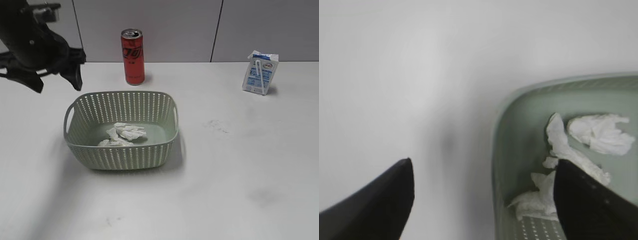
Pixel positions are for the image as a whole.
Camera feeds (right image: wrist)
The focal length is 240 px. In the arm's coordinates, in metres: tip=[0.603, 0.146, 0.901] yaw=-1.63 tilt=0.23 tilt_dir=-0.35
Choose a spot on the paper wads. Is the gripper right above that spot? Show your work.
Paper wads: pixel (601, 134)
Going straight down, the gripper lands at: (474, 128)
Gap right in the picture ≈ 0.118 m
Gap up in the picture ≈ 0.000 m
Picture right, in the arm's axes = (cos(yaw), sin(yaw)) = (cos(-1.63), sin(-1.63)) = (-0.059, -0.998)
Picture up, in the arm's axes = (-sin(yaw), cos(yaw)) = (0.998, -0.059)
Move = gap right × picture right + gap up × picture up = 0.118 × (-0.059, -0.998) + 0.000 × (0.998, -0.059) = (-0.007, -0.118) m
Goal = tip + move = (0.603, 0.146) + (-0.007, -0.118) = (0.596, 0.028) m
Distance to move = √((-0.007)² + (-0.118)²) = 0.118 m
Lined up (within 0.02 m)? 0.118 ≥ 0.02, so no
